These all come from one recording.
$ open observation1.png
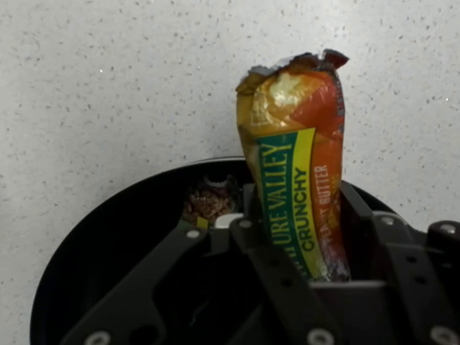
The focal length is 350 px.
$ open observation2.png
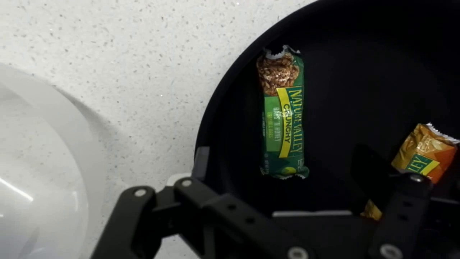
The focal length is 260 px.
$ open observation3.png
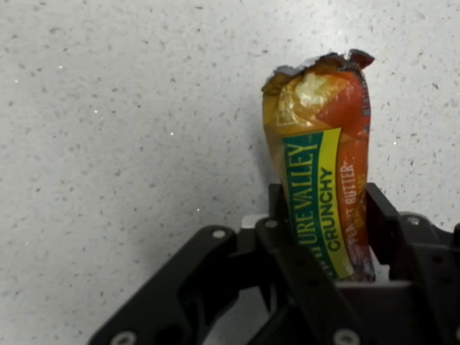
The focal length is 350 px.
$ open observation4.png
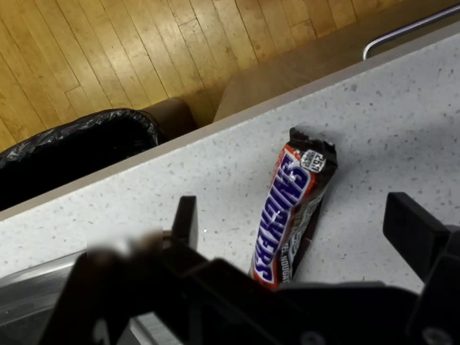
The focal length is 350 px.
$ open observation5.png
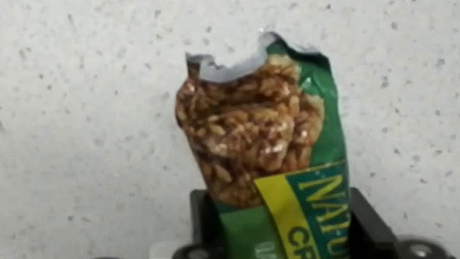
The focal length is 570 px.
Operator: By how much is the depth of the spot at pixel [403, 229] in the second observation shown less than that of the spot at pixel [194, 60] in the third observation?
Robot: 11.1 cm.
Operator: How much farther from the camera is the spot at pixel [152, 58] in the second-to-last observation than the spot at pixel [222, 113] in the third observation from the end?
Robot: 84.9 cm.
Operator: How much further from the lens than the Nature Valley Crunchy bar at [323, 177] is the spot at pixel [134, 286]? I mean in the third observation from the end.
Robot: 9.2 cm.
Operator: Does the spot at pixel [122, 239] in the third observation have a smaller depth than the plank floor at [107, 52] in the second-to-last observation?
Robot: Yes.
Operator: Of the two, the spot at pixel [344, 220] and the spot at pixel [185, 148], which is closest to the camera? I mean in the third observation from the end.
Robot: The spot at pixel [344, 220].
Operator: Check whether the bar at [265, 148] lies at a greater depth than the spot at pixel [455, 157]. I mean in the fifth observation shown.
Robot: No.
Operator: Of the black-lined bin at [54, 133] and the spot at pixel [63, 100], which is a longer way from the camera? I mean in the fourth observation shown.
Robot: The spot at pixel [63, 100].
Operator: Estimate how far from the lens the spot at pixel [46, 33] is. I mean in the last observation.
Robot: 20.3 cm.
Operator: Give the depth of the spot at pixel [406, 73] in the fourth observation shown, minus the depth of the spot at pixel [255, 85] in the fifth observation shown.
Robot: 5.4 cm.
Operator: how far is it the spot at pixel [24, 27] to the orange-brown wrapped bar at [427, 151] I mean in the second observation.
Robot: 38.6 cm.
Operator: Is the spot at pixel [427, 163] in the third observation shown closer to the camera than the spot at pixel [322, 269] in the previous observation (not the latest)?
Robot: Yes.
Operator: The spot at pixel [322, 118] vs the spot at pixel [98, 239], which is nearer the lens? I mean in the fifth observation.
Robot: The spot at pixel [322, 118].
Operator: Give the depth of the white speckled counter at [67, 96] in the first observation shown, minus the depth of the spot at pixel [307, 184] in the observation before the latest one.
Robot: 5.6 cm.
